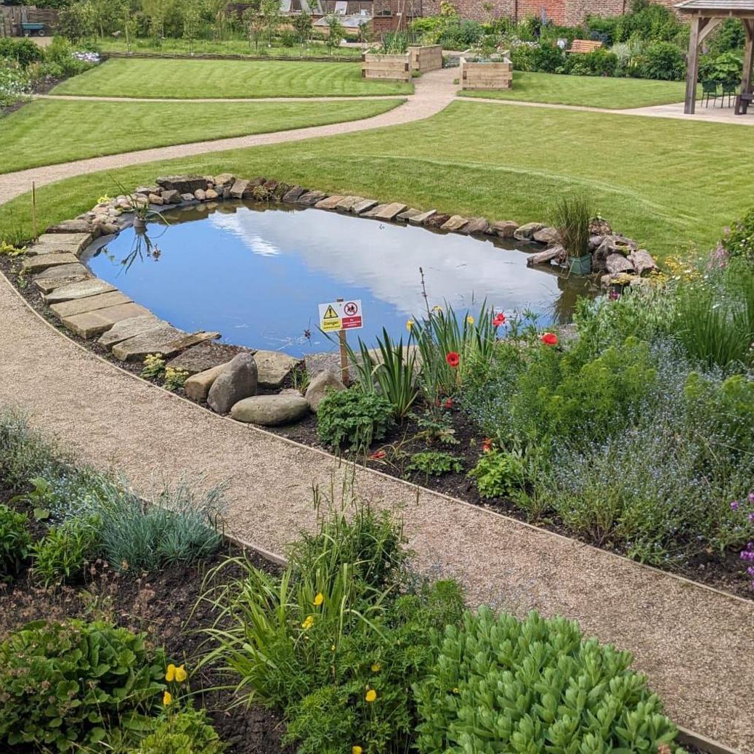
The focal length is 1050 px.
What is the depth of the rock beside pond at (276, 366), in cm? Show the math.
Edge pixels: (255, 363), (299, 363)
Real size ≈ 27.8 cm
Size in pixels = 299 − 255 = 44 px
Depth = focal length × real size / size in pixels = 1050 × 27.8 / 44 = 663.4 cm
